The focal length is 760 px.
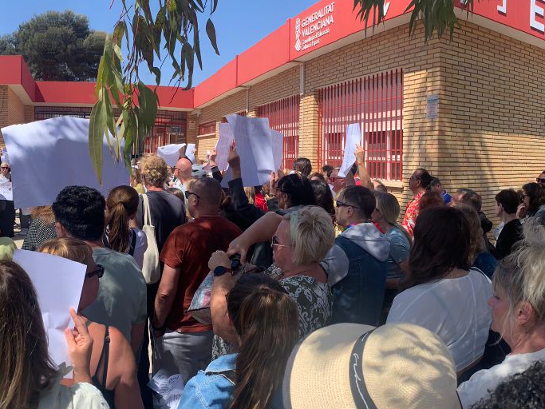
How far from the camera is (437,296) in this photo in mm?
3411

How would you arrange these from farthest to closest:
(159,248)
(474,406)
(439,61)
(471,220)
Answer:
(439,61)
(159,248)
(471,220)
(474,406)

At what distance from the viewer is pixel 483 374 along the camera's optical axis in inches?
101

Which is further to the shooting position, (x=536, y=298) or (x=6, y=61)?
(x=6, y=61)

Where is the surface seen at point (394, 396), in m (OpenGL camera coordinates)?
(0.25, -0.42, -1.73)

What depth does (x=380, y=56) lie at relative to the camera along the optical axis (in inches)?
471

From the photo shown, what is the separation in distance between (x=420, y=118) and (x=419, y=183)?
363cm

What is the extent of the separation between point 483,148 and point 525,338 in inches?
377

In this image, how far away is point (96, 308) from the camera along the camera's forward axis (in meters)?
3.33

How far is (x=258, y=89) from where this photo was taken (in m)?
18.5

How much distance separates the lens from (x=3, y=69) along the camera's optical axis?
21.6m

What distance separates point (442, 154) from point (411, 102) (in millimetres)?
845

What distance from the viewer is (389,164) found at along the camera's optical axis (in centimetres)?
1201

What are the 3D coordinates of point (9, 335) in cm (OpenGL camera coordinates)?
(-64, -32, -177)

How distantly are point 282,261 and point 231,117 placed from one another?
3.66 metres

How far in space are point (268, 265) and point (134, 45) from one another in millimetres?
2294

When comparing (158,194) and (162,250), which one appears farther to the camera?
(158,194)

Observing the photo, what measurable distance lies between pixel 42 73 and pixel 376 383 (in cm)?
4760

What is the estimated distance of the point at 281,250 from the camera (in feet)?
12.5

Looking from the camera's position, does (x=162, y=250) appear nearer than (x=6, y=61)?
Yes

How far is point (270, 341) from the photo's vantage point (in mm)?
2343

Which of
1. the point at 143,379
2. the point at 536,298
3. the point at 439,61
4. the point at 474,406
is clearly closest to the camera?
the point at 474,406

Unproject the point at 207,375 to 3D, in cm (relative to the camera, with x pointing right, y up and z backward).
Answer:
(-21, -53, -235)
